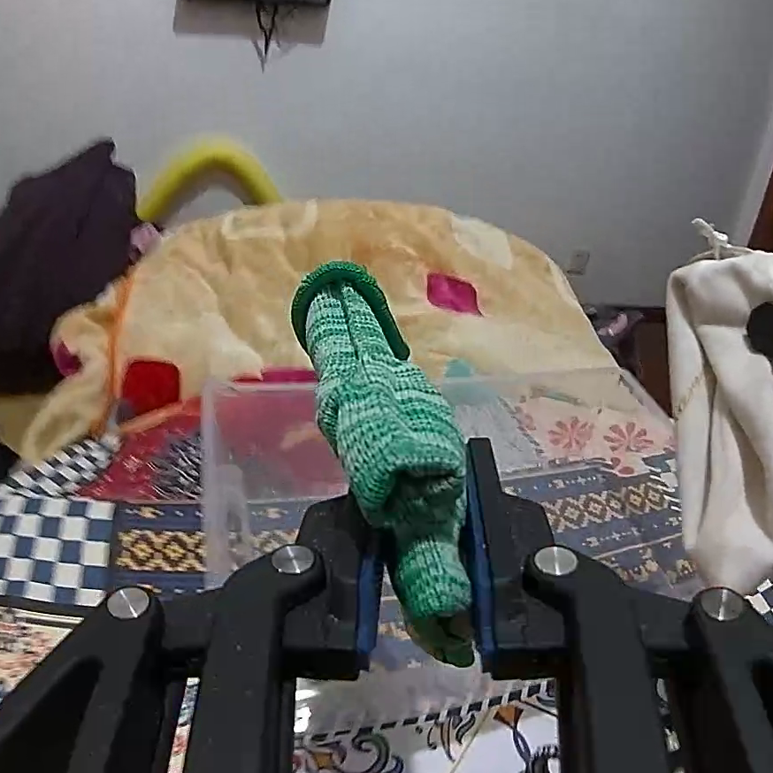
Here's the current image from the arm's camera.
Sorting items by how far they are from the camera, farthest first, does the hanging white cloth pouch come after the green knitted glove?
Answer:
No
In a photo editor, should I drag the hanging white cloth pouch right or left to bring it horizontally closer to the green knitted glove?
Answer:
Left
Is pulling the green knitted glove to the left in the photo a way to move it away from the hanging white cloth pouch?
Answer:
Yes
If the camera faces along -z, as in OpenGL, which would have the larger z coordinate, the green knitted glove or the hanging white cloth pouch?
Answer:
The green knitted glove
